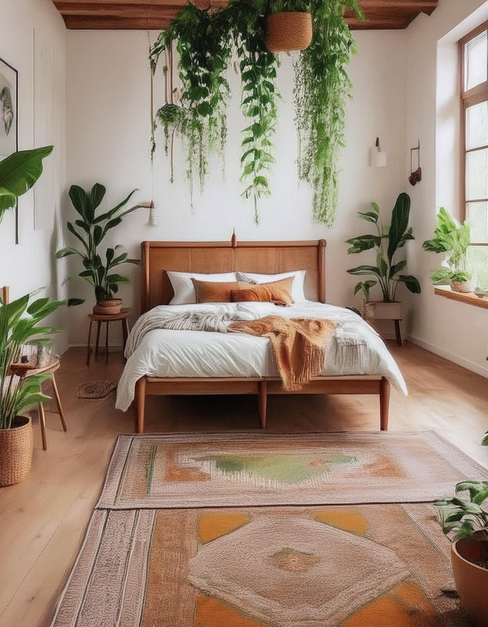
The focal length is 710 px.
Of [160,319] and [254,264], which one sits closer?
[160,319]

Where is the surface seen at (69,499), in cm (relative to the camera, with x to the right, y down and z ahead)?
(-77, 82, 308)

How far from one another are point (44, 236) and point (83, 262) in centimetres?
61

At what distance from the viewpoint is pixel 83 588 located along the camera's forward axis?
2.28 m

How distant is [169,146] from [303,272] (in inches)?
69.8

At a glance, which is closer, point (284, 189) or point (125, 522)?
point (125, 522)

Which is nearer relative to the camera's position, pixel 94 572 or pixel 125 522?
pixel 94 572

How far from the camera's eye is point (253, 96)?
308cm

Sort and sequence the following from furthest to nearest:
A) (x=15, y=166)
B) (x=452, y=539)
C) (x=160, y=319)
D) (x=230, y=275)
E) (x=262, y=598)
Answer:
1. (x=230, y=275)
2. (x=160, y=319)
3. (x=15, y=166)
4. (x=452, y=539)
5. (x=262, y=598)

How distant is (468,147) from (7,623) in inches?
223

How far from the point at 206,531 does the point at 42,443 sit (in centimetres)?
154

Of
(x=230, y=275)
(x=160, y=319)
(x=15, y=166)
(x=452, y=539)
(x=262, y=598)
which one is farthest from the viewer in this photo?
(x=230, y=275)

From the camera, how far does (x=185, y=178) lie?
6.56 metres

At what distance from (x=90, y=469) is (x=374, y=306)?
13.5ft

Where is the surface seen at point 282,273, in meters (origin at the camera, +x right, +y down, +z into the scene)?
(0.38, -0.39, 6.87)

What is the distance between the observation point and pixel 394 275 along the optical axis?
24.1ft

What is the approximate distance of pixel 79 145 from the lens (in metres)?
7.02

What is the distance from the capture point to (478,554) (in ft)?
6.73

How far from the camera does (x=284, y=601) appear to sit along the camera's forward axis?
2.19 meters

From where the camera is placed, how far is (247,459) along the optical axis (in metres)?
3.63

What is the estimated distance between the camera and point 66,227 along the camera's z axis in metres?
7.02

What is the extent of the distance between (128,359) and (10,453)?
3.83ft

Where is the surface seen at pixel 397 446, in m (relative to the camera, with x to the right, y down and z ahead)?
(0.83, 0.72, 3.81)
